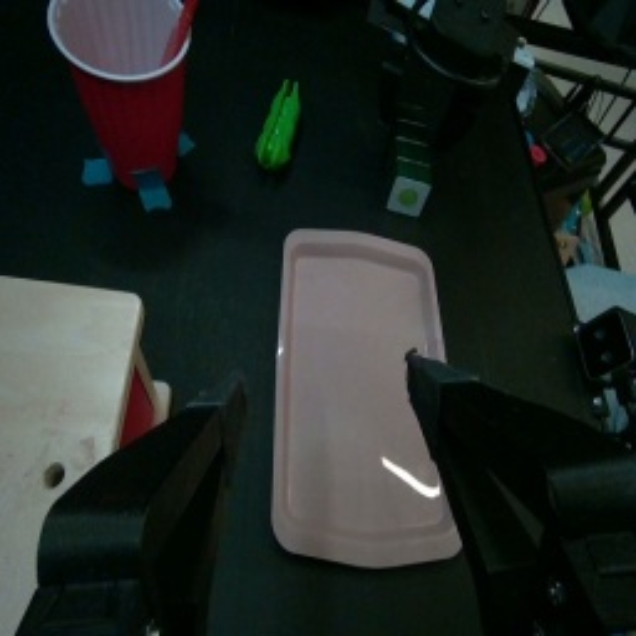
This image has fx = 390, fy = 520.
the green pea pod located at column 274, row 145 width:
2.7 cm
